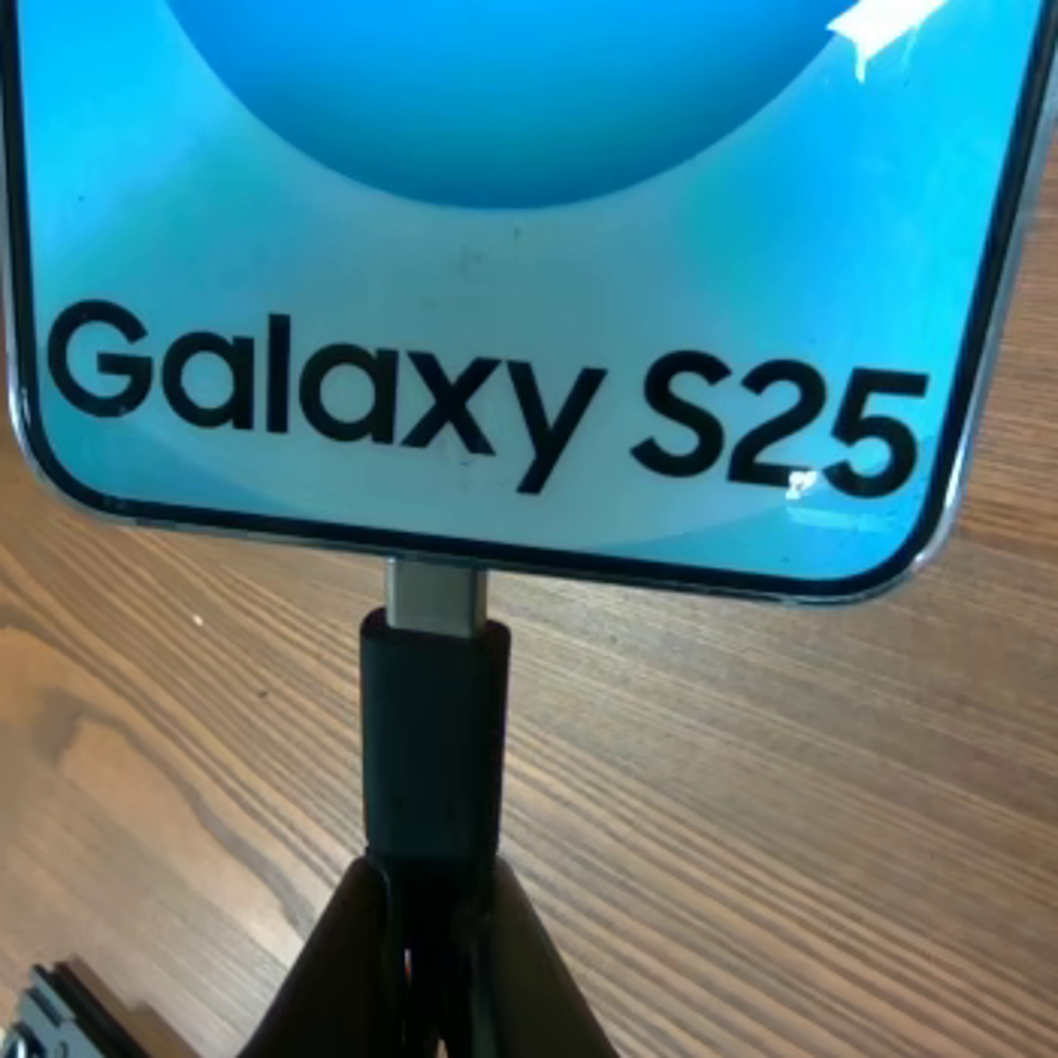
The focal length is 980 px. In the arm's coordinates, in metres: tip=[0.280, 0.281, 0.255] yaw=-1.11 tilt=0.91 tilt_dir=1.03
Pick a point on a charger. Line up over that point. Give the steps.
Charger: at (433, 711)
Where the gripper would land: (920, 864)
Gap right in the picture ≈ 0.009 m, after correcting for the viewing angle (in raw pixels, the point is left of the landing spot)
Gap up in the picture ≈ 0.017 m
Picture right, in the arm's axes = (cos(yaw), sin(yaw)) = (cos(-1.11), sin(-1.11)) = (0.445, -0.896)
Picture up, in the arm's axes = (-sin(yaw), cos(yaw)) = (0.896, 0.445)
Move = gap right · picture right + gap up · picture up = 0.009 · (0.445, -0.896) + 0.017 · (0.896, 0.445) = (0.019, 0.000) m
Goal = tip + move = (0.280, 0.281) + (0.019, 0.000) = (0.299, 0.281) m
Length of the move = √(0.019² + 0.000²) = 0.019 m
Lined up to begin with (within 0.02 m)? 0.019 < 0.02, so yes
